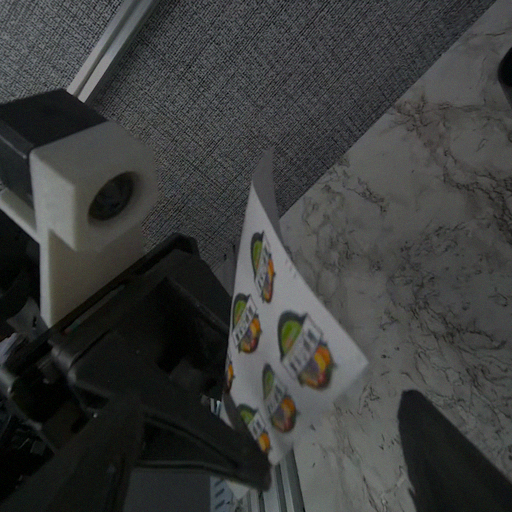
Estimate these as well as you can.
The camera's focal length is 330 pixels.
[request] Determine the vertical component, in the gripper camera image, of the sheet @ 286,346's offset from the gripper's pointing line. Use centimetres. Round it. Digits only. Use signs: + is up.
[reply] +2
